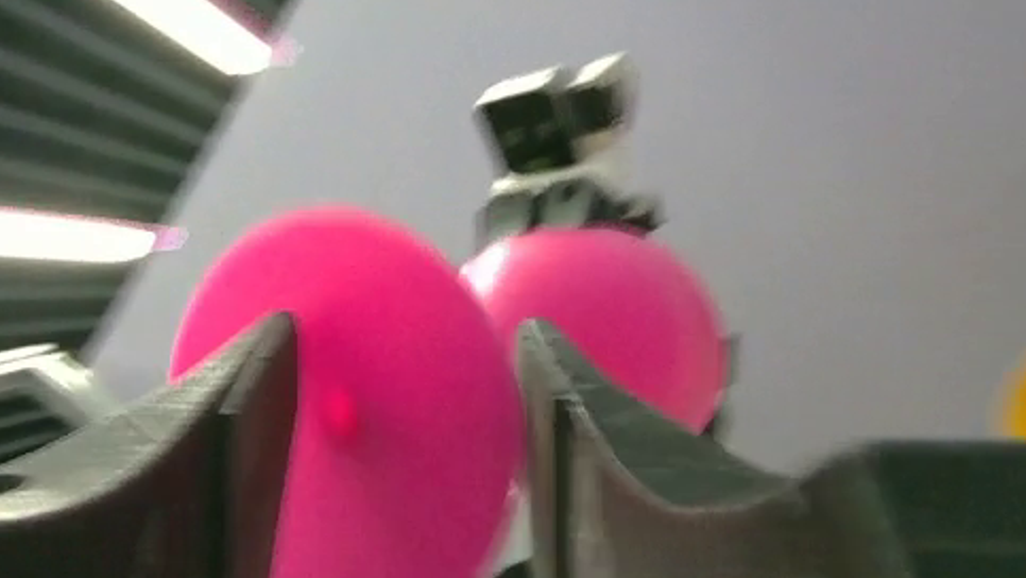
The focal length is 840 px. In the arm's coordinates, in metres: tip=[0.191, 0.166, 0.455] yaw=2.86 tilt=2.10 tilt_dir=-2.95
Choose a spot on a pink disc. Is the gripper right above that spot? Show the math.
Pink disc: at (362, 447)
Spot straight below the gripper: (423, 320)
Gap right in the picture ≈ -0.024 m
Gap up in the picture ≈ 0.001 m
Picture right, in the arm's axes = (cos(yaw), sin(yaw)) = (cos(2.86), sin(2.86)) = (-0.961, 0.278)
Picture up, in the arm's axes = (-sin(yaw), cos(yaw)) = (-0.278, -0.961)
Move = gap right × picture right + gap up × picture up = -0.024 × (-0.961, 0.278) + 0.001 × (-0.278, -0.961) = (0.023, -0.008) m
Target = tip + move = (0.191, 0.166) + (0.023, -0.008) = (0.214, 0.158) m
Distance to move = √(0.023² + (-0.008)²) = 0.024 m
Lined up (within 0.02 m)? 0.024 ≥ 0.02, so no
